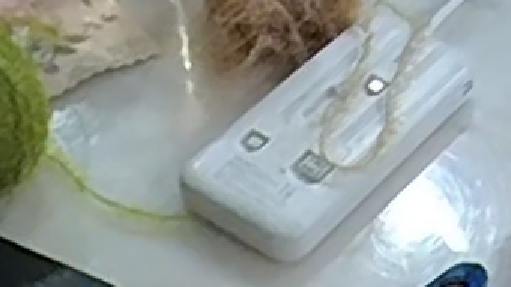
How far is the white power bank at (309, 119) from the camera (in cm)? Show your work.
Edge pixels: (226, 234), (433, 35)
Actual size ≈ 12.9 cm
Size in the image = √((433 − 226)² + (234 − 35)²) = 287 px
Focal length ≈ 1030 px
Depth = focal length × actual size / size in the image = 1030 × 12.9 / 287 = 46.3 cm
